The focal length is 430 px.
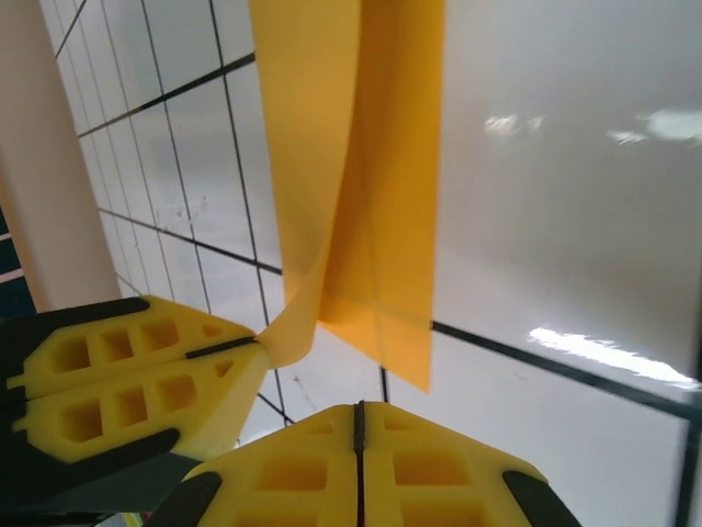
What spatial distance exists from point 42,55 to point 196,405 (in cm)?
68.4

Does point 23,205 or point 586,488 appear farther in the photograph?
point 23,205

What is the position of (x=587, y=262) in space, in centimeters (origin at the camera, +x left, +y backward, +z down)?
(-5.5, -9.9, -0.1)

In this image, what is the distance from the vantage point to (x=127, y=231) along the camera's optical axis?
505mm

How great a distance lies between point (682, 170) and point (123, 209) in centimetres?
52.1

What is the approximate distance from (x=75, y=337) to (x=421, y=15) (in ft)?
0.434

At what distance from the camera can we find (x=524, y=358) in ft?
0.393

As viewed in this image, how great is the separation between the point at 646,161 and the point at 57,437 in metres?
0.148

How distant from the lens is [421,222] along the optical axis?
13.6 centimetres

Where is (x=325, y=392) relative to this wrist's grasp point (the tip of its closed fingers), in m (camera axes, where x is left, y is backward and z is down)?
(0.015, -0.128, 0.029)

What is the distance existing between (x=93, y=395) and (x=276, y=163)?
0.395ft

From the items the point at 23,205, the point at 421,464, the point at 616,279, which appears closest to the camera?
the point at 421,464

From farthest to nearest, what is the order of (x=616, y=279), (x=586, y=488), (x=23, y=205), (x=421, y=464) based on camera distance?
(x=23, y=205), (x=586, y=488), (x=616, y=279), (x=421, y=464)

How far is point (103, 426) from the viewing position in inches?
4.38

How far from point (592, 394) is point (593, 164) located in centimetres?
5.6

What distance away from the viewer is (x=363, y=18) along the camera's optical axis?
13.2 centimetres

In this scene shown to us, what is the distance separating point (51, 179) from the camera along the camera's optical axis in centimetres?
61.7

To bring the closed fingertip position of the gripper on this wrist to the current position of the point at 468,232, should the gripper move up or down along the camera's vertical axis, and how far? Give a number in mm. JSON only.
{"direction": "up", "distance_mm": 45}

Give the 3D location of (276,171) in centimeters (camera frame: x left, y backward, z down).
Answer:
(3.4, -19.8, -4.4)

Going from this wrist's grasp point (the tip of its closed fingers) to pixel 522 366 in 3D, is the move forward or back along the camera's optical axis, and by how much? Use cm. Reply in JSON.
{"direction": "forward", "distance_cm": 2.8}

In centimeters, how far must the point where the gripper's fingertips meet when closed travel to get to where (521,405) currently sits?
5.8

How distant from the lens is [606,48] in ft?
0.279

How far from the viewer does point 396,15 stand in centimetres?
12.2

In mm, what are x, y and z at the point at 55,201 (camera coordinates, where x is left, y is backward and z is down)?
(431, -625, -97)

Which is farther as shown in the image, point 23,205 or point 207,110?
point 23,205

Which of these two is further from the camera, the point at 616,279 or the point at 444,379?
the point at 444,379

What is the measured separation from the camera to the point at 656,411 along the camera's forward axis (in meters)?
0.096
